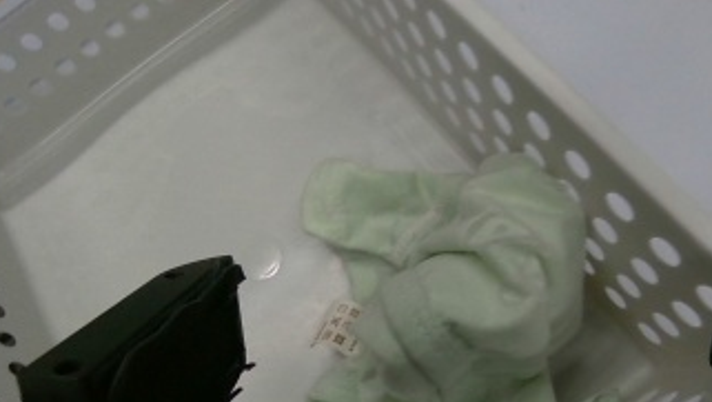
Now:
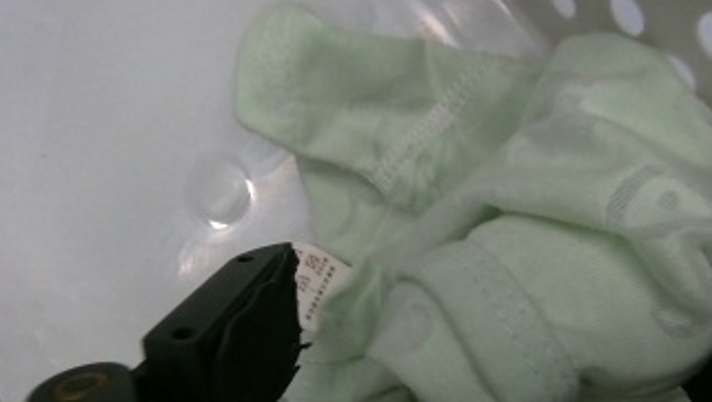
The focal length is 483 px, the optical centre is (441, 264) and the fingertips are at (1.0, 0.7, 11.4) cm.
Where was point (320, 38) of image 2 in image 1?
[354, 175]
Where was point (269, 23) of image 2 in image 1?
[323, 169]
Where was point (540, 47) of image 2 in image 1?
[471, 168]
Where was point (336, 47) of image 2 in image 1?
[364, 179]
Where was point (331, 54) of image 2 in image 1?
[361, 184]
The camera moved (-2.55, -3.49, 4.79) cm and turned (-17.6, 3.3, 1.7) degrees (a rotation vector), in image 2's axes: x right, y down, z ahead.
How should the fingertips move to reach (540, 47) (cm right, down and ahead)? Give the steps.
Match in image 1: (471, 168)
Lens distortion: small
With the camera's turn undone = (471, 168) rotated by (17.6, -3.3, -1.7) degrees = (439, -2)
Parallax in x = 439 − 540 = -101 px
Pixels from centre = 439 − 441 = -2 px
Depth = (focal length × move right − pixels from centre × move ahead) / parallax = (483 × (-2.55) − (-2) × 4.79) / (-101) = (-1231.65 − (-9.58)) / (-101) = -1222.07 / (-101) = 12.1 cm
Right of the camera = (x − centre x) × depth / focal length = (540 − 441) × 12.1 / 483 = 2.5 cm
Down from the camera = (y − centre y) × depth / focal length = (47 − 264) × 12.1 / 483 = -5.4 cm
Offset = (right, down, depth) − fingertips = (2.5, -5.4, 12.1) − (1.0, 0.7, 11.4) = (1.5, -6.1, 0.7) cm
Would the fingertips close on that exact spot? no
